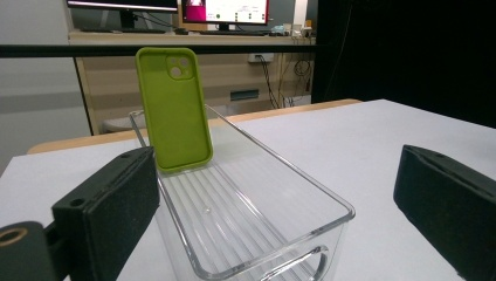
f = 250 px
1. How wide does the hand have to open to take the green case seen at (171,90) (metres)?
About 0.074 m.
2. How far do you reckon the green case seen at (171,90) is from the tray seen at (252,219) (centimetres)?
Just about 19.0 cm.
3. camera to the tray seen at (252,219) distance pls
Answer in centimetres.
Roughly 24.7 cm from the viewpoint.
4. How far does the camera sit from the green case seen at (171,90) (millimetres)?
The depth is 324 mm.
